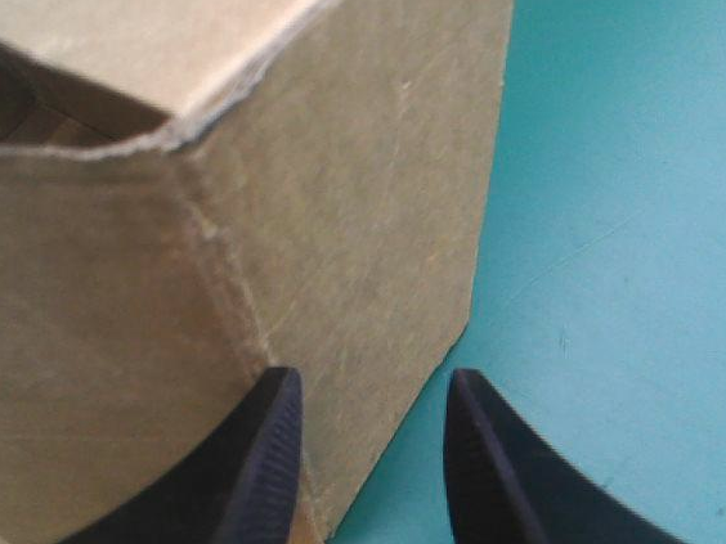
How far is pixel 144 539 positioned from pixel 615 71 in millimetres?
296

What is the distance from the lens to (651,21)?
0.304 metres

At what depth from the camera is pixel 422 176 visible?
147 millimetres

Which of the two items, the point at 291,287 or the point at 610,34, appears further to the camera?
the point at 610,34

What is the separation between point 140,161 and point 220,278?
0.94 inches

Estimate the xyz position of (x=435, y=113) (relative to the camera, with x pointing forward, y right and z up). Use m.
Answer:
(0.136, 0.016, 0.034)

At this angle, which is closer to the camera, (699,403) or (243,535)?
(243,535)

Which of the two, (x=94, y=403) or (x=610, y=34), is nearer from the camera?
(x=94, y=403)

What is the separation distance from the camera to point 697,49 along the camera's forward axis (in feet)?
0.962

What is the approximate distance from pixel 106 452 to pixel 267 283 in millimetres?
76

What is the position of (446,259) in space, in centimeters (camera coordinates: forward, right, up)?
(19.7, 2.6, 0.4)

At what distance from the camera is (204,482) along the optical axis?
8.0cm

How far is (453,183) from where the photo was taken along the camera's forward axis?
0.553 feet

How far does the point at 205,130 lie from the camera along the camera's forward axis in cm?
7.8

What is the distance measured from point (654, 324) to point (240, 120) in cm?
21.3

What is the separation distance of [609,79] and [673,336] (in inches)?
4.96

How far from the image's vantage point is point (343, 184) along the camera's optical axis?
0.114 meters

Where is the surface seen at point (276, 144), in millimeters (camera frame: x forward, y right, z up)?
(91, -13, 18)

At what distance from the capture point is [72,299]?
0.103m

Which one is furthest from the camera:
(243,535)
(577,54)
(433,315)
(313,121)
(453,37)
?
(577,54)

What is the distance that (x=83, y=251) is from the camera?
93mm

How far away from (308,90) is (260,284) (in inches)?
1.28

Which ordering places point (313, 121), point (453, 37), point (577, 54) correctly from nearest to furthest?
point (313, 121) → point (453, 37) → point (577, 54)
